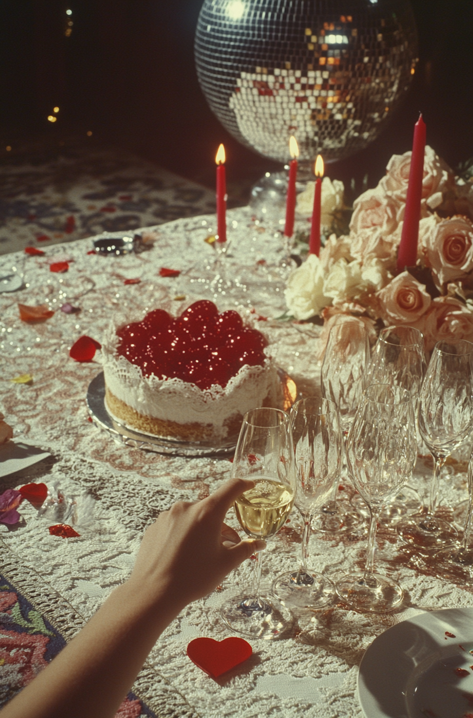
[request] Please work out how wide the cake is. Answer in cm.
[reply] 18.7 cm
[request] The champagne flute at (379,483) length in cm?
[reply] 20.1 cm
[request] The red paper heart at (218,654) or the red taper candle at (413,201): which one is farther away from the camera?
[reply] the red taper candle
[request] Need depth of the champagne flute at (379,483) from the camera. Answer in cm.
[reply] 97.1 cm
[request] What is the real-world size of the red paper heart at (218,654) at its longest in cm?
[reply] 5.4 cm
